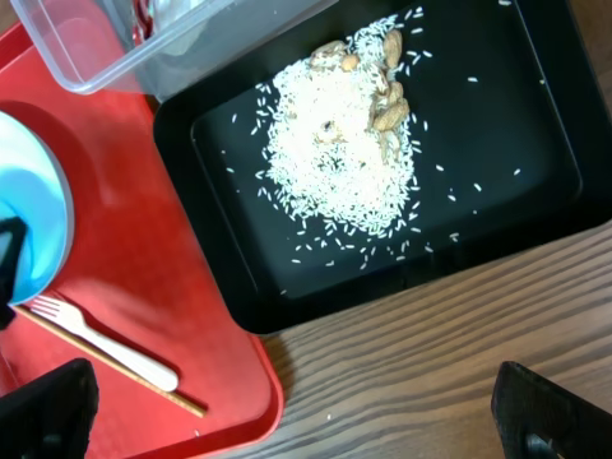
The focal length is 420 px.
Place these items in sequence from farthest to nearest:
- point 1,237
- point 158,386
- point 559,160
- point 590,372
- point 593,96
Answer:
point 158,386 > point 1,237 > point 590,372 > point 559,160 > point 593,96

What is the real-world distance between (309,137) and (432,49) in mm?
103

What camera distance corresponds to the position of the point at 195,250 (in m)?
0.349

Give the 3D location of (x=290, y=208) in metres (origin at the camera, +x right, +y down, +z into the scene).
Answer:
(-0.013, -0.016, 0.324)

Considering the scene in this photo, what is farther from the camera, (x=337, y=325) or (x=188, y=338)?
(x=188, y=338)

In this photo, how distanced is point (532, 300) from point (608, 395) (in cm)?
8.6

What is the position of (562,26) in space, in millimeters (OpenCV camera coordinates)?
(148, -117, 240)

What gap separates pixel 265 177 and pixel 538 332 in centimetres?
23.1

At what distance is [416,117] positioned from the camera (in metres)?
0.292

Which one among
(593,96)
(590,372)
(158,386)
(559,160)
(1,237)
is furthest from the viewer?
(158,386)

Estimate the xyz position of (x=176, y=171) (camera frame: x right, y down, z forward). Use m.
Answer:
(-0.098, -0.044, 0.309)

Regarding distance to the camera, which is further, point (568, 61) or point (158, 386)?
point (158, 386)

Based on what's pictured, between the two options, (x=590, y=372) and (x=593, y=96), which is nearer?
(x=593, y=96)

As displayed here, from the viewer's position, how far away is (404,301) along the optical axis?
12.57 inches

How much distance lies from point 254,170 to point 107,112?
141 millimetres

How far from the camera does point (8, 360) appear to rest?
0.420 m

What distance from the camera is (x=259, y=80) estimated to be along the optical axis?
310 millimetres

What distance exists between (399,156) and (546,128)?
96mm

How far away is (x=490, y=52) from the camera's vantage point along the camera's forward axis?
27.5 cm

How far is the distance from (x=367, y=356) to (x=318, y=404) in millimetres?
63

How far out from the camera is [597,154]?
0.841ft

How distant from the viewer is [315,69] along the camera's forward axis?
0.978ft

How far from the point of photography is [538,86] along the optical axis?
0.272 metres
